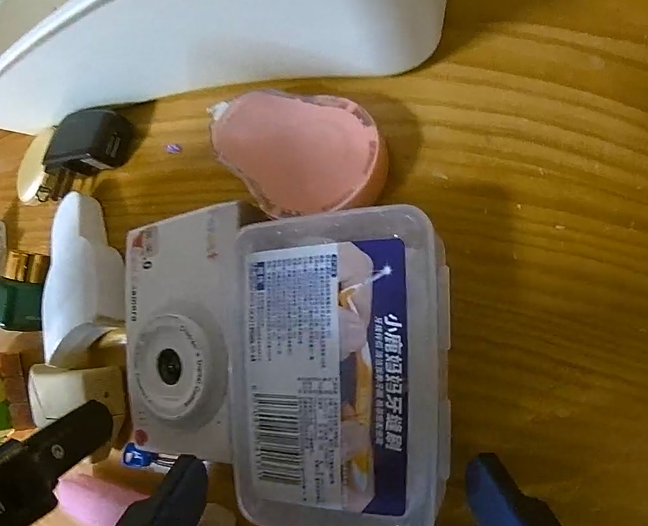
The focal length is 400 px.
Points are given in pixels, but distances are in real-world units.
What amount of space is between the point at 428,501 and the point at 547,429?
5.0cm

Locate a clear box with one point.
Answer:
(338, 374)

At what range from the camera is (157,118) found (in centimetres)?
18.7

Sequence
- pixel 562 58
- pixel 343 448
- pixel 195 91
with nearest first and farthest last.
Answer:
pixel 343 448
pixel 562 58
pixel 195 91

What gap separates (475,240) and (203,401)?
4.05 inches

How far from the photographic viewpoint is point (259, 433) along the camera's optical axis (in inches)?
3.97

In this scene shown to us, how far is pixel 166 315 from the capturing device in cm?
13.1

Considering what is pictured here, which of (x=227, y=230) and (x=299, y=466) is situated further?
(x=227, y=230)

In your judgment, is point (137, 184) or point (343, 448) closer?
point (343, 448)

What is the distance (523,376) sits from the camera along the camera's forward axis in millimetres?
109

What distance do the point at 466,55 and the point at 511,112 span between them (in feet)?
0.102

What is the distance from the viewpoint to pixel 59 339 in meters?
0.158

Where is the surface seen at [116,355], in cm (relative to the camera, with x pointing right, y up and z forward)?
(-10.0, -4.0, 17.1)

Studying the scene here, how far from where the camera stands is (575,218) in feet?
0.366

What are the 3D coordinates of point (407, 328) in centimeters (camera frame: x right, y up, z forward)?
(2.0, -1.5, 9.1)

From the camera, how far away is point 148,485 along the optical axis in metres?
0.155

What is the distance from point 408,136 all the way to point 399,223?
0.055 metres

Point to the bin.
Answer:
[267, 5]

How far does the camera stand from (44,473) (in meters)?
0.094
